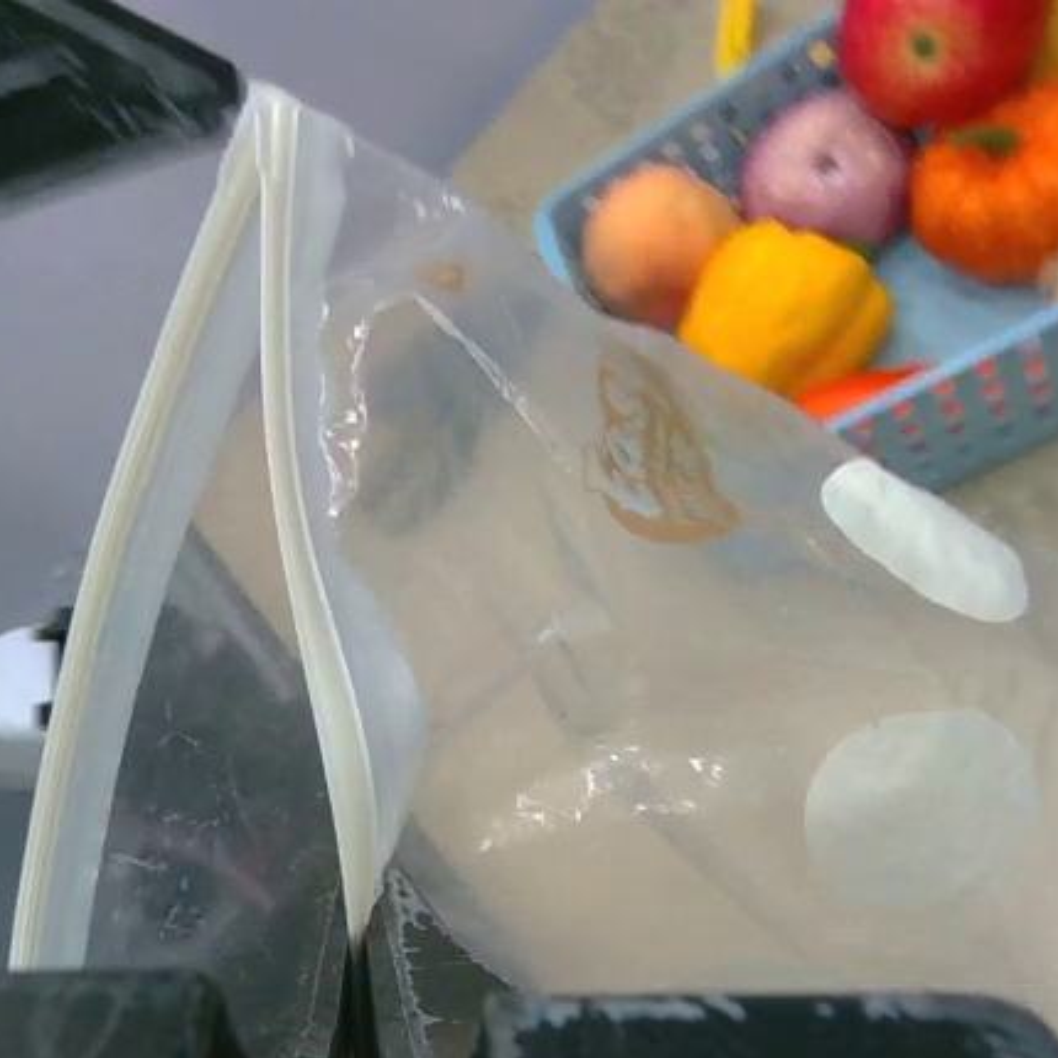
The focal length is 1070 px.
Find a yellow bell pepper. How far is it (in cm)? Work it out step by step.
Location: (786, 318)
Endpoints: (703, 269), (877, 350)
Span in pixels = sqrt((877 - 703)^2 + (350 - 269)^2) = 192 px
Actual span: about 8.1 cm
Depth = focal length * actual span / span in pixels = 1070 * 8.1 / 192 = 45.1 cm
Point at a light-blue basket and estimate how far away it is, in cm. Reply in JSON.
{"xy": [1039, 367], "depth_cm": 37.7}
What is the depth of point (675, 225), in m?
0.480
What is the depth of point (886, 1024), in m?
0.034
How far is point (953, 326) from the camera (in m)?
0.457
